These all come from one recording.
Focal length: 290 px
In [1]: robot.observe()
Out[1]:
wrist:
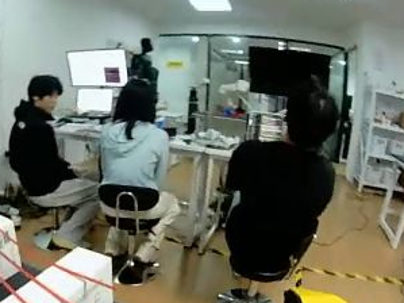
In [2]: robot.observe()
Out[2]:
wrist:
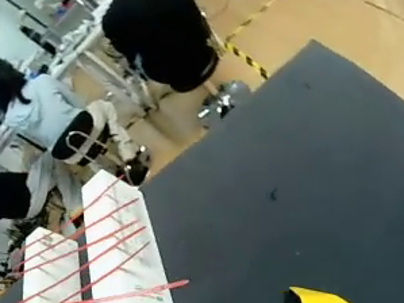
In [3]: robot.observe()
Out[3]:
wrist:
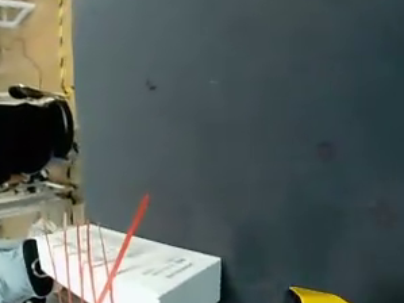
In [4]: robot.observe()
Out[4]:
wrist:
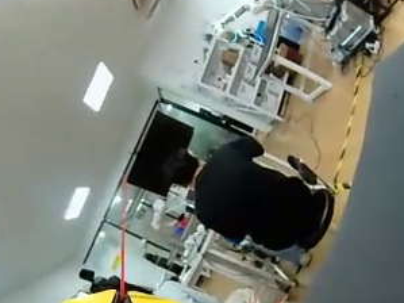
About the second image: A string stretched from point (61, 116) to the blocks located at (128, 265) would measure 1.2 meters.
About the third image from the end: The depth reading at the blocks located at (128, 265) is 0.4 meters.
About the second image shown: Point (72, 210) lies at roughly 2.0 meters from the camera.
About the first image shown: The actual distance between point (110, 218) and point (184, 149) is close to 0.6 meters.
